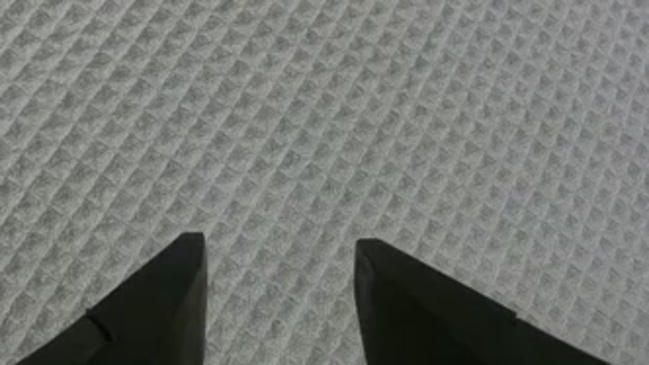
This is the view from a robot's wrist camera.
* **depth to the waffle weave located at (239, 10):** 183mm
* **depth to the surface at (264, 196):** 177mm
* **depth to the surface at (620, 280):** 215mm
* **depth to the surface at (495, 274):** 199mm
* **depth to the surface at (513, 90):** 213mm
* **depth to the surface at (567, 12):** 227mm
